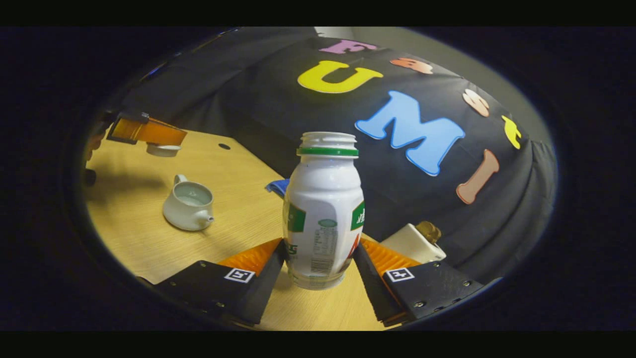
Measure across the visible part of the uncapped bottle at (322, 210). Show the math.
Real size ≈ 5.6 cm
Edge pixels: (283, 210), (364, 210)
Size in pixels = 364 − 283 = 81 px
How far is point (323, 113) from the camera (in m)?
0.561
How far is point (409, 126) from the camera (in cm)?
45.3
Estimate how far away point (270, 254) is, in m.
0.113
